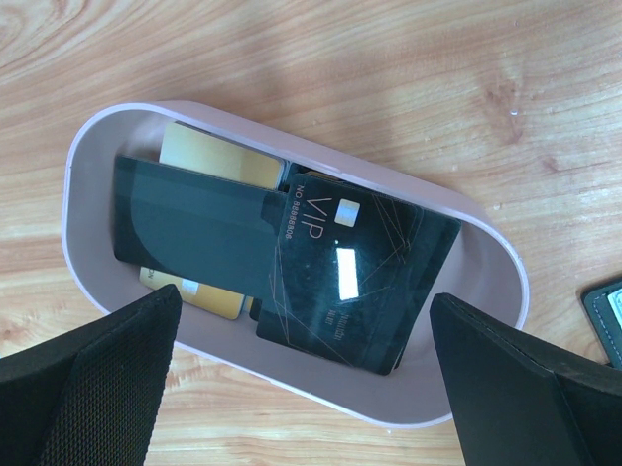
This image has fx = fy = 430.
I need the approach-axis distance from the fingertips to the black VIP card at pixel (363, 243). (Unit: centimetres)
3.8cm.
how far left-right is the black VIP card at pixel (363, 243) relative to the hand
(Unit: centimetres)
Right 2.4cm.
